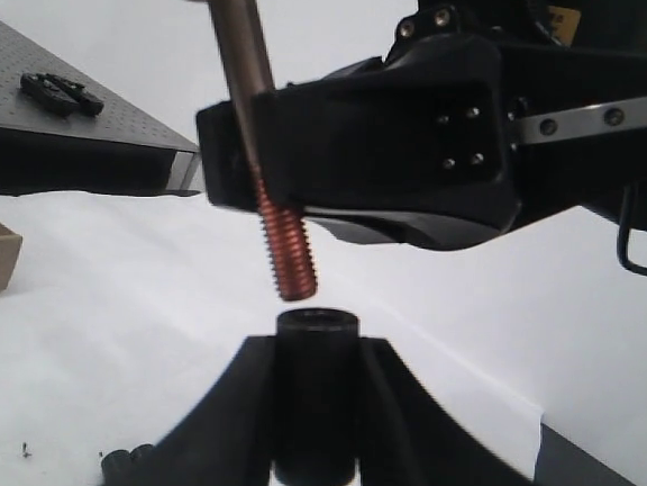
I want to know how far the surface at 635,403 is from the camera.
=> about 69.6 cm
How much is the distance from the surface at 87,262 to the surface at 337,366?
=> about 49.1 cm
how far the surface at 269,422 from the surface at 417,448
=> about 3.5 cm
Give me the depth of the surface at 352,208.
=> about 12.2 cm
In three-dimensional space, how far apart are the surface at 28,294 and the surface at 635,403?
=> about 68.3 cm
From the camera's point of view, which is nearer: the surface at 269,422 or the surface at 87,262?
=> the surface at 269,422
